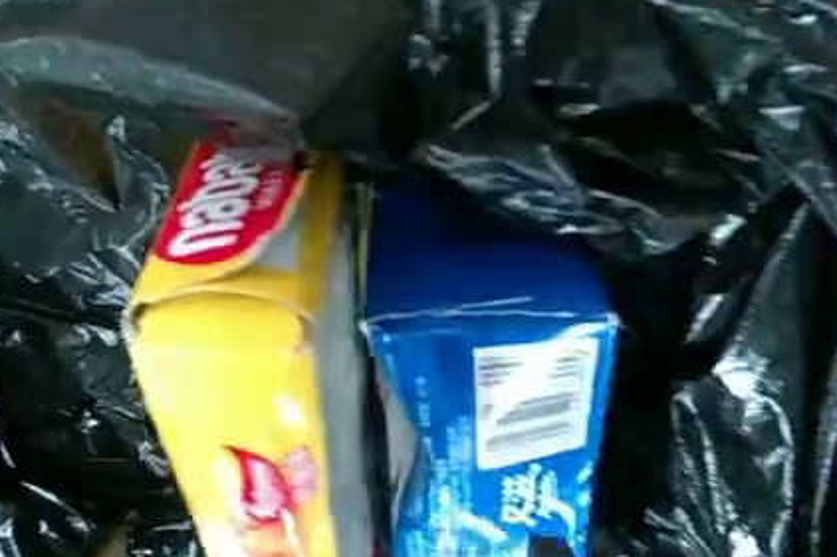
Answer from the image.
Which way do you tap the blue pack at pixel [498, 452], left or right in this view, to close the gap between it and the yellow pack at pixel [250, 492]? left
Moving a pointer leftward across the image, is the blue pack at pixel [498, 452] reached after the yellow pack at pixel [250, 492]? no
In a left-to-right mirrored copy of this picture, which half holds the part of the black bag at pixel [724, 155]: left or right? left
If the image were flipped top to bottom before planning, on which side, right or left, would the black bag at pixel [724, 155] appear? right
